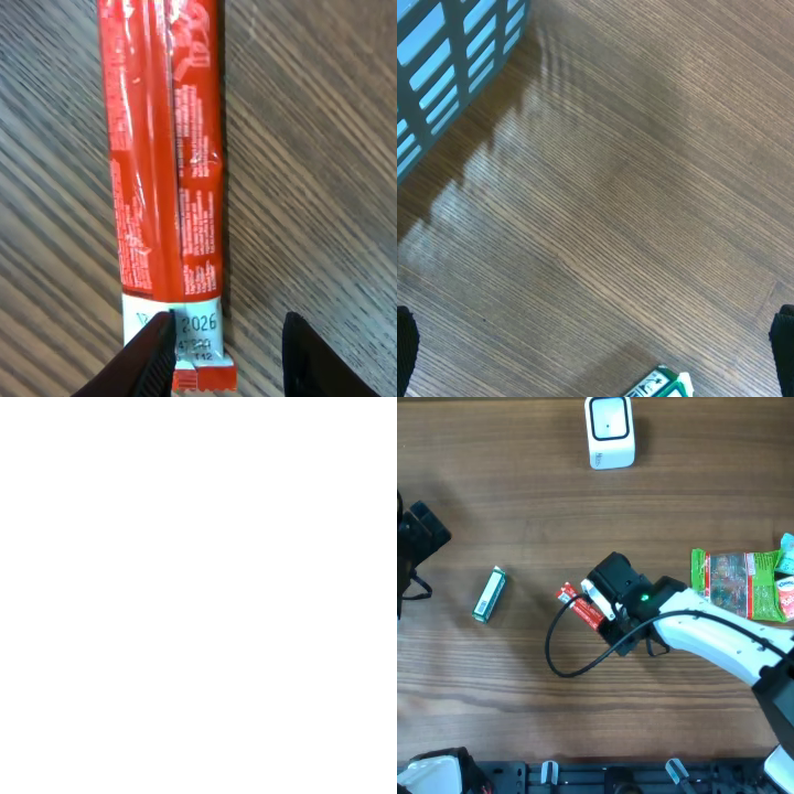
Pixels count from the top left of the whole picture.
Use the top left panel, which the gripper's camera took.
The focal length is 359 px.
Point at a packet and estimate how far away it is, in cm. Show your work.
Position in the image: (160, 165)
Opposite edges: (114, 197), (225, 193)
Size in the image = sqrt((225 - 114)^2 + (197 - 193)^2) = 111 px
Physical size: about 2.9 cm
Distance = focal length * physical size / size in the image = 359 * 2.9 / 111 = 9.4 cm
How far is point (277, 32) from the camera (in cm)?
9.3
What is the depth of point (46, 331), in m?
0.113
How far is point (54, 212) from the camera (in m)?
0.105
